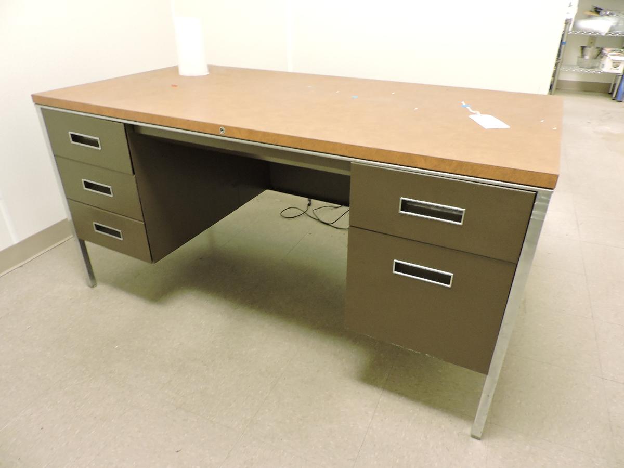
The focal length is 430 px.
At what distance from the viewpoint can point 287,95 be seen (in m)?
1.46

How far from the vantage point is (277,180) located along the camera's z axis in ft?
6.71

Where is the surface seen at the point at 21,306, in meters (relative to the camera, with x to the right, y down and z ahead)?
(-1.17, 0.29, 1.72)

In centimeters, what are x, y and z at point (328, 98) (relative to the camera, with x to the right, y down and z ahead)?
(6, -45, 142)

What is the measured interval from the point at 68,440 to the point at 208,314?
0.61 metres

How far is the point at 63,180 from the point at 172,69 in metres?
0.73

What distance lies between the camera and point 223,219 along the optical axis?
2.39 meters

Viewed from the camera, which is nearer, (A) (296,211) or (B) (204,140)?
(B) (204,140)

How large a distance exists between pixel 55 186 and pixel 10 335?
2.63 feet

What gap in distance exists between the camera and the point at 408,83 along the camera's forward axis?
1646 millimetres

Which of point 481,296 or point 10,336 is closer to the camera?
point 481,296

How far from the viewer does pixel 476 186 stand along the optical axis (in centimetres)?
90

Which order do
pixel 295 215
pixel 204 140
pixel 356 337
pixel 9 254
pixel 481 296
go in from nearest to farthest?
pixel 481 296
pixel 204 140
pixel 356 337
pixel 9 254
pixel 295 215

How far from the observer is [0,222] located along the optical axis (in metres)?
1.85

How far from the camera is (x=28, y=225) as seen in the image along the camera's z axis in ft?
6.50

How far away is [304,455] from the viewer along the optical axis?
115cm

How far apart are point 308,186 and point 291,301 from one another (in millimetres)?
549

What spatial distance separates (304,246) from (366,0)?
1.18 metres

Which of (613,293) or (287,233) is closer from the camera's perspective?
(613,293)

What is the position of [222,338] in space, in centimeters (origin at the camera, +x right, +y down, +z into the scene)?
(-33, 38, 156)

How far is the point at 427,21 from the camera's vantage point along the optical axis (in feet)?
6.18

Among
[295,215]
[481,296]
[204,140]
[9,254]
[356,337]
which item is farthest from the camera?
[295,215]

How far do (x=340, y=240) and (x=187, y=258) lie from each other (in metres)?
0.75
